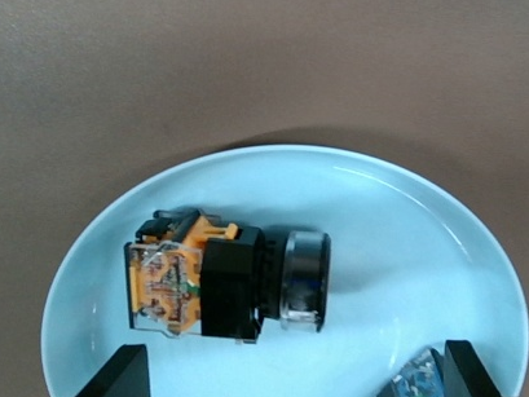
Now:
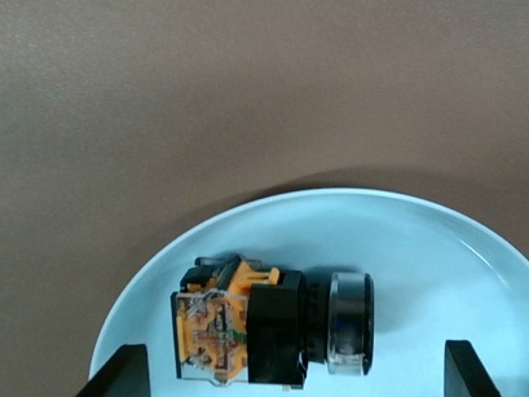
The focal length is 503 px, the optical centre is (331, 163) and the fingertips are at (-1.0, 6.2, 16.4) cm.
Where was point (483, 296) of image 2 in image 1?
[442, 264]
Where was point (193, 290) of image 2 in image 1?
[148, 241]
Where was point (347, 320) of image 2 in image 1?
[301, 277]
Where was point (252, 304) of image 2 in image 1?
[207, 257]
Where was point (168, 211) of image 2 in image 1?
[127, 162]
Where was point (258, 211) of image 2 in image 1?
[219, 164]
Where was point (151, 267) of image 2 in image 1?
[106, 217]
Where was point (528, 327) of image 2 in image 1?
[484, 296]
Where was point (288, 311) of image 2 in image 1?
[243, 266]
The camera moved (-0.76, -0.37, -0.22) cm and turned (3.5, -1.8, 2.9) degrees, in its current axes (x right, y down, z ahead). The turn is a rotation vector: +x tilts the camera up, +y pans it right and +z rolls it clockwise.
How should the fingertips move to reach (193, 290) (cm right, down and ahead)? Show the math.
Same point in image 1: (148, 241)
Lens distortion: small
Without the rotation = (148, 241) rotated by (-3.5, 1.8, -2.9) degrees = (169, 281)
Parallax in x = 169 - 193 = -24 px
Pixels from centre = 169 - 331 = -162 px
Depth = (focal length · move right - pixels from centre · move ahead) / parallax = (503 · (-0.76) - (-162) · (-0.22)) / (-24) = (-382.28 - 35.64) / (-24) = -417.92 / (-24) = 17.4 cm
Right of the camera = (x - centre x) · depth / focal length = (193 - 331) · 17.4 / 503 = -4.8 cm
Down from the camera = (y - centre y) · depth / focal length = (290 - 163) · 17.4 / 503 = 4.4 cm
From the fingertips = (right, down, depth) - fingertips = (-4.8, 4.4, 17.4) - (-1.0, 6.2, 16.4) = (-3.8, -1.8, 1.0) cm
If I closed now, would that point be between the fingertips? maybe
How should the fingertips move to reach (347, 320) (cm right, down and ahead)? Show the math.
Same point in image 1: (301, 277)
Lens distortion: small
Without the rotation = (301, 277) rotated by (-3.5, 1.8, -2.9) degrees = (323, 311)
Parallax in x = 323 - 347 = -24 px
Pixels from centre = 323 - 331 = -8 px
Depth = (focal length · move right - pixels from centre · move ahead) / parallax = (503 · (-0.76) - (-8) · (-0.22)) / (-24) = (-382.28 - 1.76) / (-24) = -384.04 / (-24) = 16.0 cm
Right of the camera = (x - centre x) · depth / focal length = (347 - 331) · 16.0 / 503 = 0.5 cm
Down from the camera = (y - centre y) · depth / focal length = (320 - 163) · 16.0 / 503 = 5.0 cm
From the fingertips = (right, down, depth) - fingertips = (0.5, 5.0, 16.0) - (-1.0, 6.2, 16.4) = (1.5, -1.2, -0.4) cm
If I closed now, would that point be between the fingertips? maybe
